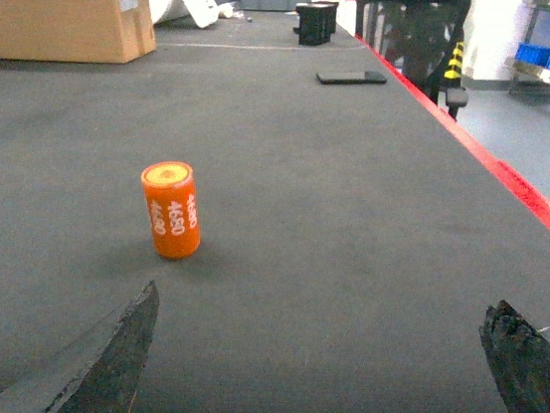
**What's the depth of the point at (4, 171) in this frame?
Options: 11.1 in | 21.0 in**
21.0 in

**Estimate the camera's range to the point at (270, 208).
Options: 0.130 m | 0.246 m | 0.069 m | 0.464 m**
0.464 m

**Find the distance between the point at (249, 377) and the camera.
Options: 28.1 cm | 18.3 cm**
28.1 cm

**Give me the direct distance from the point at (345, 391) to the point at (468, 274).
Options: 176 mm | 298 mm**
176 mm

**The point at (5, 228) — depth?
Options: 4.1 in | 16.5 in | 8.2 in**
16.5 in

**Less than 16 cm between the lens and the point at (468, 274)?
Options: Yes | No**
No

